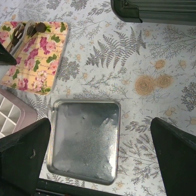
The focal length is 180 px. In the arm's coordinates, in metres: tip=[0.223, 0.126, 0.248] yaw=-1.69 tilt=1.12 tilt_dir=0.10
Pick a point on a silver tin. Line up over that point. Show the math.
Silver tin: pixel (86, 139)
Where the gripper would land: (150, 128)
Gap right in the image: about -0.152 m
Gap up in the image: about -0.020 m
Image right, in the arm's axes = (cos(yaw), sin(yaw)) = (cos(-1.69), sin(-1.69)) = (-0.119, -0.993)
Image up, in the arm's axes = (-sin(yaw), cos(yaw)) = (0.993, -0.119)
Move = gap right * image right + gap up * image up = -0.152 * (-0.119, -0.993) + (-0.020) * (0.993, -0.119) = (-0.002, 0.153) m
New position = tip + move = (0.223, 0.126) + (-0.002, 0.153) = (0.221, 0.279) m
Length of the move = sqrt((-0.002)^2 + 0.153^2) = 0.153 m
Lined up to begin with (within 0.02 m)? 0.153 >= 0.02, so no
